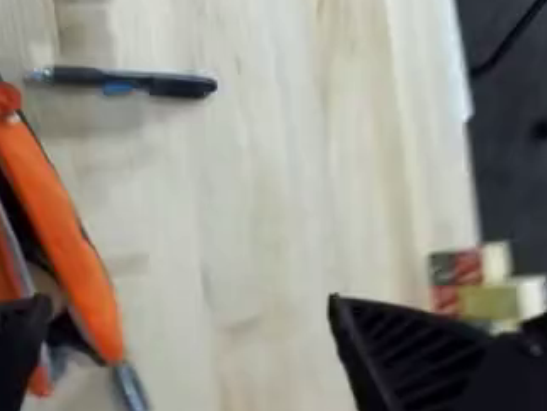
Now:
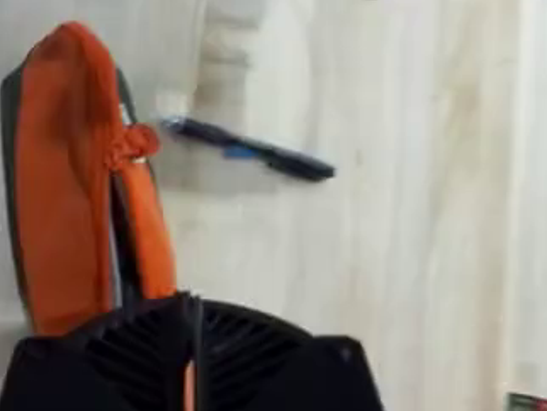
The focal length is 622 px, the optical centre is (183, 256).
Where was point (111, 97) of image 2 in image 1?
out of view
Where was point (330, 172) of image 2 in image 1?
[212, 85]
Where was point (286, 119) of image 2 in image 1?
[157, 44]
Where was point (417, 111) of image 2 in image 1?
[285, 6]
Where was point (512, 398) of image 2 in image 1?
[431, 258]
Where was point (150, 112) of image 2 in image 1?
[17, 68]
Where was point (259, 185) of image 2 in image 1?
[146, 115]
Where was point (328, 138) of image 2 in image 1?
[203, 52]
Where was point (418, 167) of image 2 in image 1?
[298, 61]
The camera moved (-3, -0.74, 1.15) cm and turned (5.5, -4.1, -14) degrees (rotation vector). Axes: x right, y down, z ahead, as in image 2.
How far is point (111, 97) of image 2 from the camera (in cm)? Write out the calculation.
In image 1: out of view, so can't triangulate
Depth by eye ≈ 30.8 cm
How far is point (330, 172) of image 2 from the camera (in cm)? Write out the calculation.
In image 1: (212, 85)
Lens distortion: small
With the camera's turn undone = (212, 85) rotated by (-5.5, 4.1, 14) degrees = (288, 163)
Disparity in x = 288 - 330 = -42 px
Pixels from centre = 288 - 183 = 105 px
Depth = (focal length × move right - pixels from centre × move ahead) / disparity = (622 × (-3) - 105 × 1.15) / (-42) = (-1866 - 120.75) / (-42) = -1986.75 / (-42) = 47.3 cm
